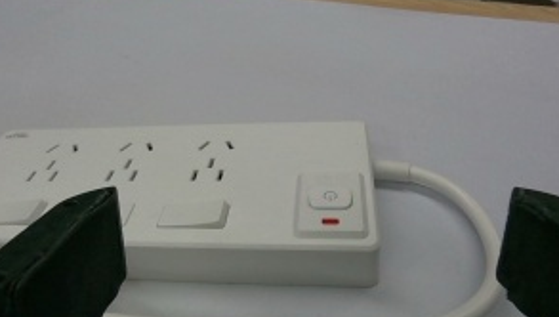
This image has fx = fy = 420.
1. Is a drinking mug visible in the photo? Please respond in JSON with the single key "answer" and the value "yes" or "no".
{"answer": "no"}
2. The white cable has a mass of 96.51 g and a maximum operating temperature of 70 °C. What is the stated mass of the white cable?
The stated mass of the white cable is 96.51 g.
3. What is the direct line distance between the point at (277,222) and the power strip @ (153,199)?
About 6.0 cm apart.
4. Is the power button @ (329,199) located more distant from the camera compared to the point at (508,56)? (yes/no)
No
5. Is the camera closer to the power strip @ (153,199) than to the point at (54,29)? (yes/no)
Yes
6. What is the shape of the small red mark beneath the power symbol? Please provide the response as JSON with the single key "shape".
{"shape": "rectangular"}
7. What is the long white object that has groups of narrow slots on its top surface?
It is a power strip.
